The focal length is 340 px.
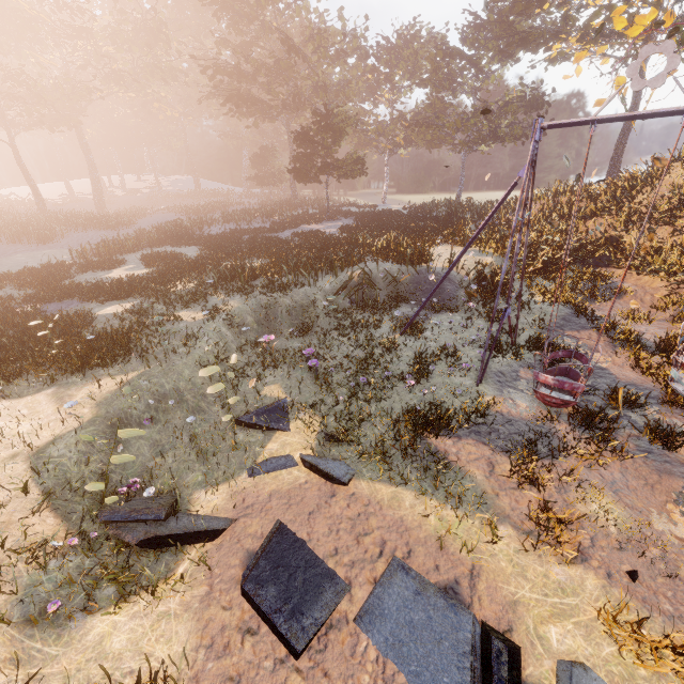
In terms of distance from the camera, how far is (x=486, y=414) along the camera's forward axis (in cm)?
834

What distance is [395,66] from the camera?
42.3 meters

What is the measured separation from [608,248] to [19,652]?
77.3ft

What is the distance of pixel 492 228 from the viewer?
2277cm

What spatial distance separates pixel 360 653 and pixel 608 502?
15.9 feet

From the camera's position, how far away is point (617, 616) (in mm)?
4488

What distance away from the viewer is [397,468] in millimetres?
7020

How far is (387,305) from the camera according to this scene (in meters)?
15.2

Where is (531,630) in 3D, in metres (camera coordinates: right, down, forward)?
(2.50, 3.79, 4.50)

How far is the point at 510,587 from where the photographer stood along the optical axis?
4969 millimetres

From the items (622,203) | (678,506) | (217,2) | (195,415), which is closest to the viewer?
(678,506)

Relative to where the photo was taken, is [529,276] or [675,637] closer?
[675,637]

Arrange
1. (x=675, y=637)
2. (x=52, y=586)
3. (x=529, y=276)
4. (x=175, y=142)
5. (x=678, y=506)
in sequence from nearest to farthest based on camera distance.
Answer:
(x=675, y=637) < (x=52, y=586) < (x=678, y=506) < (x=529, y=276) < (x=175, y=142)

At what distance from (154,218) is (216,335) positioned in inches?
1641

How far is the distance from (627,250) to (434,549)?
1783 cm

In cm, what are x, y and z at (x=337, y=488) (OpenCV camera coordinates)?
(-9, 286, 666)

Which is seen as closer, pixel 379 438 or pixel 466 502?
pixel 466 502

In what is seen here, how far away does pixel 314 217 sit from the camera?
3284cm

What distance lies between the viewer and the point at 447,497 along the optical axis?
6324mm

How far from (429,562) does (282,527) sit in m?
2.50

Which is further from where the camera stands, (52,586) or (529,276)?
(529,276)

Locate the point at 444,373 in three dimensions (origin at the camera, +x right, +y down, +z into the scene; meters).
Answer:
(2.90, 0.90, 9.71)

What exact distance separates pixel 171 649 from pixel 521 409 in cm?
811
